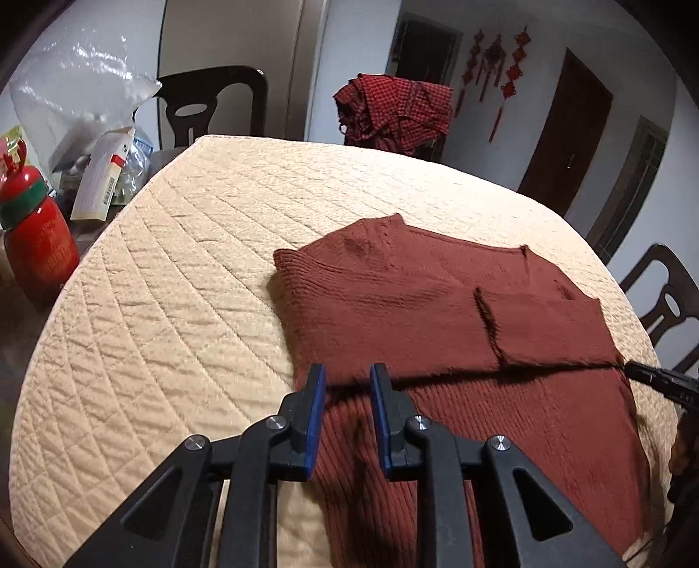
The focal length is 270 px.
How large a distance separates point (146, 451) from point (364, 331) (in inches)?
5.74

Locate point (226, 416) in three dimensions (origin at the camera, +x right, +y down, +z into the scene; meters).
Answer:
(-0.063, 0.061, 0.123)

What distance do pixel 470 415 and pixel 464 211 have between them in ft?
1.011

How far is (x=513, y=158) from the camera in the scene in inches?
71.90

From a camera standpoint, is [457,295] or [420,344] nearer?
[420,344]

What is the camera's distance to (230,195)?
27.4cm

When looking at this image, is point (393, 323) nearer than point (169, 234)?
Yes

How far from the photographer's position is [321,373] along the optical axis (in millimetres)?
114

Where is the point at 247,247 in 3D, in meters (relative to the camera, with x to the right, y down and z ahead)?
(-0.083, -0.045, 0.217)

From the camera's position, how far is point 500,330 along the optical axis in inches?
6.91

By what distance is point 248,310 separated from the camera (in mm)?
174

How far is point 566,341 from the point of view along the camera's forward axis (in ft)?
0.618

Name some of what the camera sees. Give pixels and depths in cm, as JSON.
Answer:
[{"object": "sweater", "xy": [437, 315], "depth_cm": 18.1}]

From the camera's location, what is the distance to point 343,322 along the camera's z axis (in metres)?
0.160

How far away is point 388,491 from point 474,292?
165mm

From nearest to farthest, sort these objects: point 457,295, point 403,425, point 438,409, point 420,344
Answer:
point 403,425 < point 438,409 < point 420,344 < point 457,295

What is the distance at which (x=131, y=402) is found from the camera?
4.38 inches

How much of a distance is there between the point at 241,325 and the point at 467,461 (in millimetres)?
147
